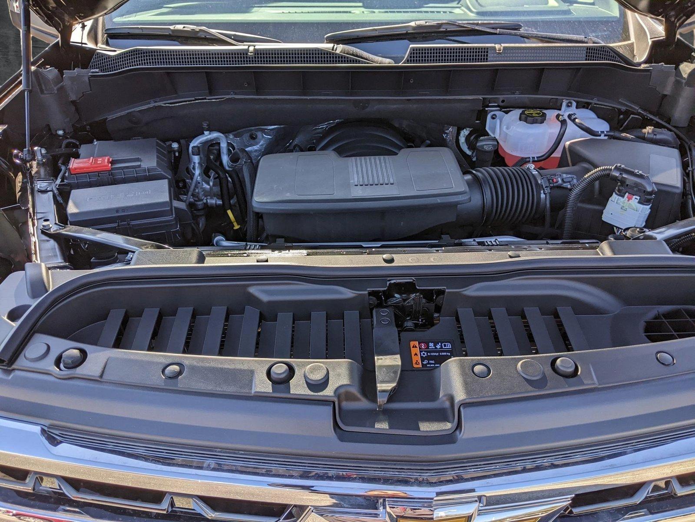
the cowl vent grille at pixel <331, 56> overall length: 1.51m
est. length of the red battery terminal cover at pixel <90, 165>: 0.12m
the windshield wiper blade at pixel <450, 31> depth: 2.06m
